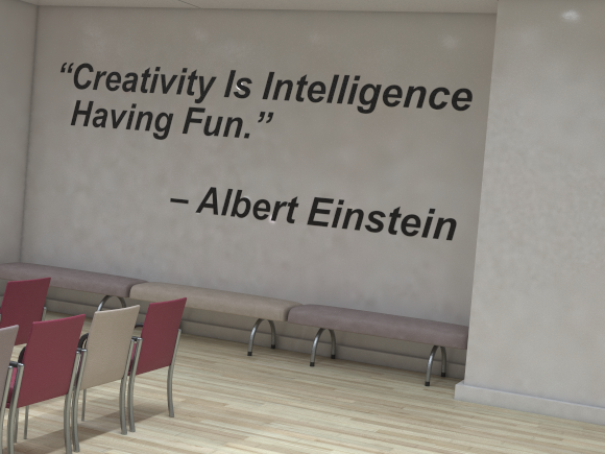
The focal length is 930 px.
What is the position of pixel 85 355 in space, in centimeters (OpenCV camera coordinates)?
(-135, 80, 593)

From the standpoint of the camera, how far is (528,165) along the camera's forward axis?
7.70m

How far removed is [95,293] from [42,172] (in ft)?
5.16

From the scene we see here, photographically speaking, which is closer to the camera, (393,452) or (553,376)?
(393,452)

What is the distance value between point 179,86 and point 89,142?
1.34 meters

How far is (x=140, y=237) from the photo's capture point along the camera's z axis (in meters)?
10.5

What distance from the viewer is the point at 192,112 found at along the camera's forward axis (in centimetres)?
1016

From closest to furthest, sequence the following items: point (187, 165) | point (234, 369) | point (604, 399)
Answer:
point (604, 399)
point (234, 369)
point (187, 165)

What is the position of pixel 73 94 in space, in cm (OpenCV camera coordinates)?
(-261, -152, 1086)

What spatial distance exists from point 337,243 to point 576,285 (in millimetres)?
2711

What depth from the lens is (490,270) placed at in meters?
7.86

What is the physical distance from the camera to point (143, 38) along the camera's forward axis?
34.2 feet

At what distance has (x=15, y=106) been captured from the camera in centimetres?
1091

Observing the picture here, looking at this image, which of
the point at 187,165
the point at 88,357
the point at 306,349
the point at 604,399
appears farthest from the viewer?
the point at 187,165

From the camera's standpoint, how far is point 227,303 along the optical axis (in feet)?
30.7

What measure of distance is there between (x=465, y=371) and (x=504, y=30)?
295 centimetres

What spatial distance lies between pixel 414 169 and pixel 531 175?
63.0 inches

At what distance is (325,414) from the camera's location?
23.6ft

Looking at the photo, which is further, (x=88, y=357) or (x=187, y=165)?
(x=187, y=165)

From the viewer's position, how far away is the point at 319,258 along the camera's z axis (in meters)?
9.52

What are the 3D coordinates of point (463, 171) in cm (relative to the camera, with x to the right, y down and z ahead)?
(155, -53, 883)

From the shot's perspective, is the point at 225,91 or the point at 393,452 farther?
the point at 225,91

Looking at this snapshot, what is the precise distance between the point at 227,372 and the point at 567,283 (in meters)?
3.13
